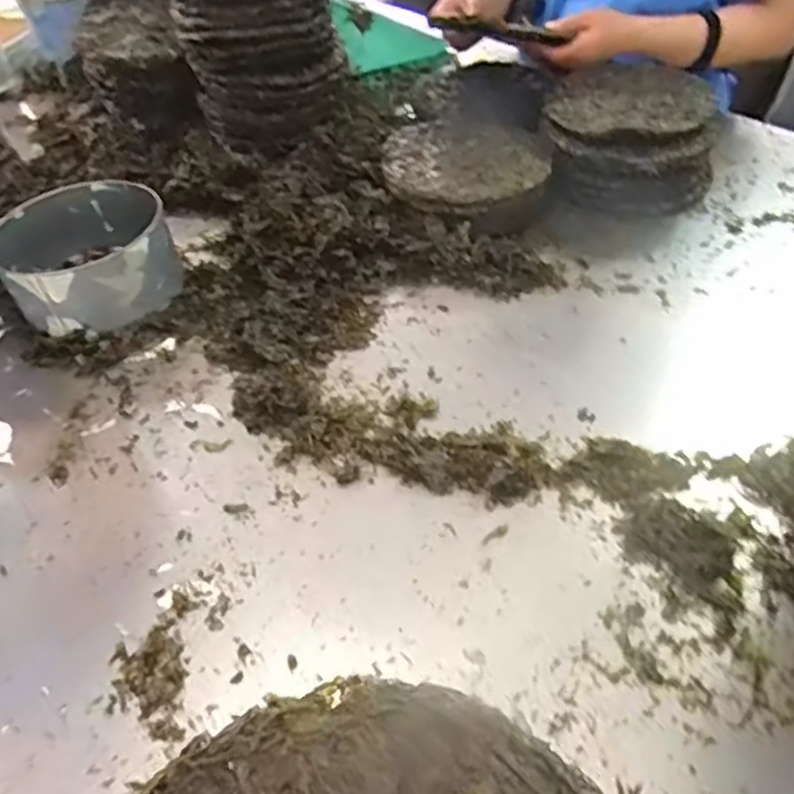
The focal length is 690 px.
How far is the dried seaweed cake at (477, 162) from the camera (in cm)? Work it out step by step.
Endpoints: (381, 162), (549, 175)
Actual span: about 20.8 cm
Span in pixels = sqrt((549 - 381)^2 + (175 - 162)^2) = 169 px
Distance from the camera = focal length * actual span / span in pixels = 690 * 20.8 / 169 = 84.9 cm
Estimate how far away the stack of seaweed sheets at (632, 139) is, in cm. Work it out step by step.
Endpoints: (543, 117), (723, 117)
Actual span: about 22.3 cm
Span in pixels = 723 - 543 = 180 px
Distance from the camera = focal length * actual span / span in pixels = 690 * 22.3 / 180 = 85.5 cm
